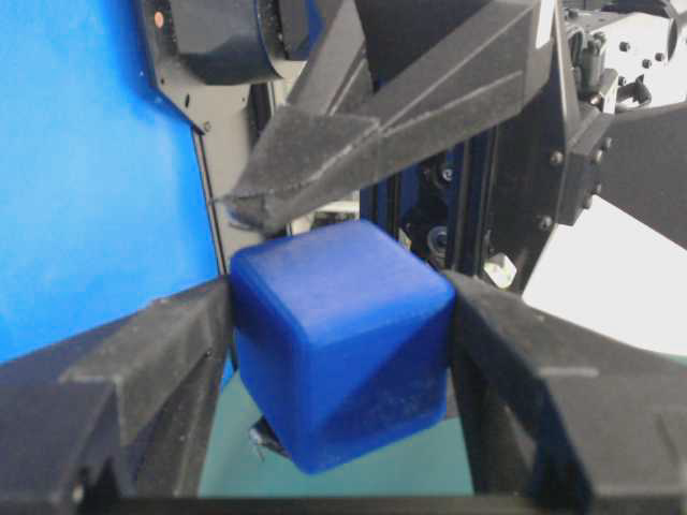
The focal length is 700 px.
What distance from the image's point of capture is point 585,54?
0.848 ft

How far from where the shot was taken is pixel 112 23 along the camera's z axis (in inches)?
19.49

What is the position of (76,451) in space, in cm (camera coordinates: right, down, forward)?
(-3.0, 2.1, 8.1)

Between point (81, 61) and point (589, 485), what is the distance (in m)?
0.467

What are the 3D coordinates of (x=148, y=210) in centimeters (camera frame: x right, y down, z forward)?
(-15.2, -4.5, 55.9)

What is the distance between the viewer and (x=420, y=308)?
0.135 metres

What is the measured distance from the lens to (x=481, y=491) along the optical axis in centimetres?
12.4

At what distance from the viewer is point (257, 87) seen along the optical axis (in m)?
0.746

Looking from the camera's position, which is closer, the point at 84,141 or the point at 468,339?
the point at 468,339

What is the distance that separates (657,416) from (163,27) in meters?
0.518

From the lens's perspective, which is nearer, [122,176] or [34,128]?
[34,128]

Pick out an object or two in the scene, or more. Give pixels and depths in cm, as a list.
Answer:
- block (338, 343): 12.8 cm

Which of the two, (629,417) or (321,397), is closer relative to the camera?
(629,417)

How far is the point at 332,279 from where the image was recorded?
0.462 ft

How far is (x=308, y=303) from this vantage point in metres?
0.133

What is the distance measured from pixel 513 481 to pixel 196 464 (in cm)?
5.9

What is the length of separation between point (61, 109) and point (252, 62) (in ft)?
0.524

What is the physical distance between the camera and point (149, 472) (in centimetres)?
11.7
